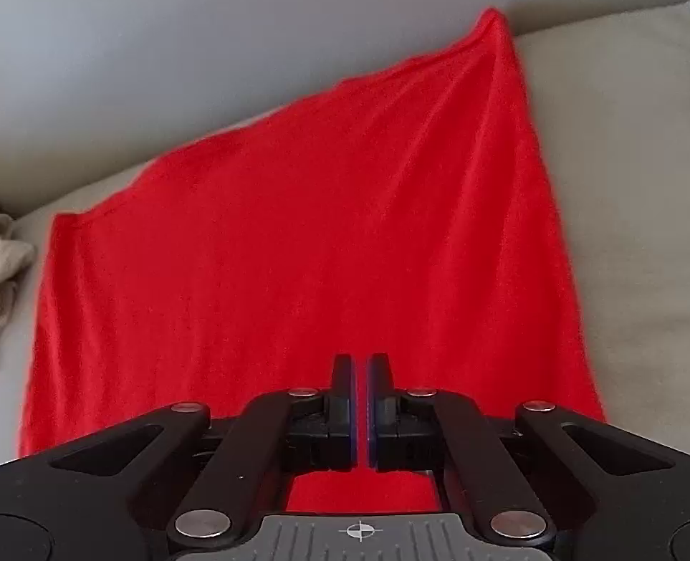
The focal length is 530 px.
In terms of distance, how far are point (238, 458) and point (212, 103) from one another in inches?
14.38

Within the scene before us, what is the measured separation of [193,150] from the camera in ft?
1.196

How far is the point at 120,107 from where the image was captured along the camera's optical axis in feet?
1.397

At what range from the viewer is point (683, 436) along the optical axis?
0.146m

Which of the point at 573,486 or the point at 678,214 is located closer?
the point at 573,486

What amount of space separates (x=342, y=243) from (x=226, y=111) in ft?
0.654

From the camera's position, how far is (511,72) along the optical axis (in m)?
0.243

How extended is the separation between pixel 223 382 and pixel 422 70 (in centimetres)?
19.9

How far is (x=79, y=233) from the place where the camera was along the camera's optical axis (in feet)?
1.314

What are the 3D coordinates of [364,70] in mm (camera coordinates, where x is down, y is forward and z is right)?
(-137, 332, 12)

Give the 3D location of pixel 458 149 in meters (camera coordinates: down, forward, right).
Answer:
(-0.061, 0.241, 0.053)

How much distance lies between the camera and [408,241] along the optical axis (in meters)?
0.233

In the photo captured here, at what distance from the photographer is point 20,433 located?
324 millimetres

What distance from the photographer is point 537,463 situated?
0.080 metres

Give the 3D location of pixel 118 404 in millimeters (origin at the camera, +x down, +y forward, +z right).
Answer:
(72, 284, -130)

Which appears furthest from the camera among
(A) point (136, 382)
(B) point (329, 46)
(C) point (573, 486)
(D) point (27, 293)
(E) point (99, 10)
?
(D) point (27, 293)

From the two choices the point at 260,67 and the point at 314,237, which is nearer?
the point at 314,237

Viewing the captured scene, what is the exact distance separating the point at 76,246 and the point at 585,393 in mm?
381

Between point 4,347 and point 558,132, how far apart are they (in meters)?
0.455

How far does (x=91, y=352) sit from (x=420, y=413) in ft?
0.938

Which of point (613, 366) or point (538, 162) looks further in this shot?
point (538, 162)

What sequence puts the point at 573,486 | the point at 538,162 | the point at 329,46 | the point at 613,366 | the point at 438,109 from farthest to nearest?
1. the point at 329,46
2. the point at 438,109
3. the point at 538,162
4. the point at 613,366
5. the point at 573,486

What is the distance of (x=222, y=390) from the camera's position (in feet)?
0.819
